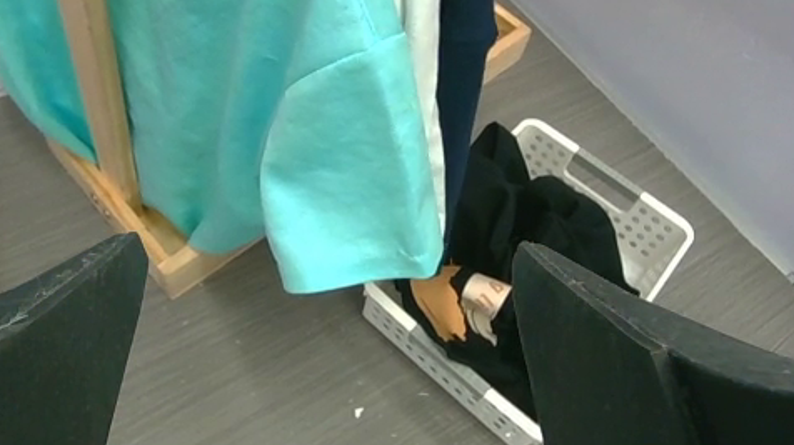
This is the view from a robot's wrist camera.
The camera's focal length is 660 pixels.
Operator: Would turning the camera to the left make the teal t-shirt at (264, 59) drift toward the edge of the frame?
Options: no | yes
Robot: no
Operator: To drop the teal t-shirt at (264, 59) out of the shot soonest, which way should the camera pan, left or right?
Options: right | left
Robot: right
